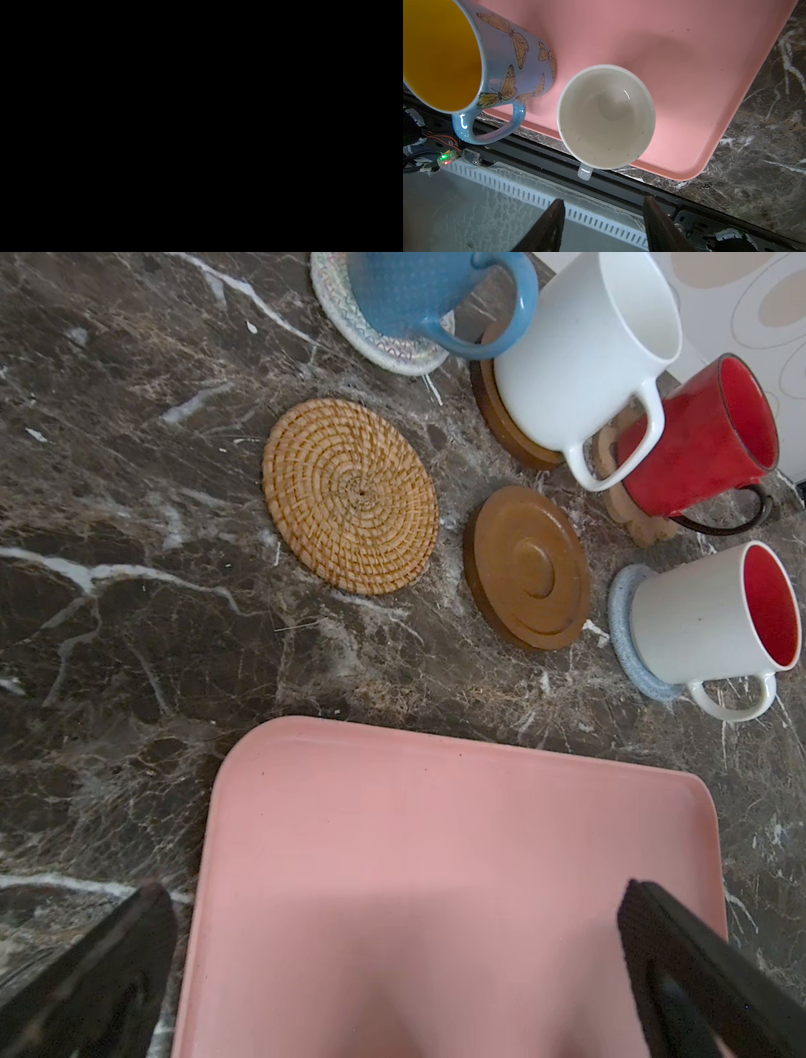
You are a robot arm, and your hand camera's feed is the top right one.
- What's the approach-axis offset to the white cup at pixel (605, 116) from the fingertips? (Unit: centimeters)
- It's 13.8 cm.
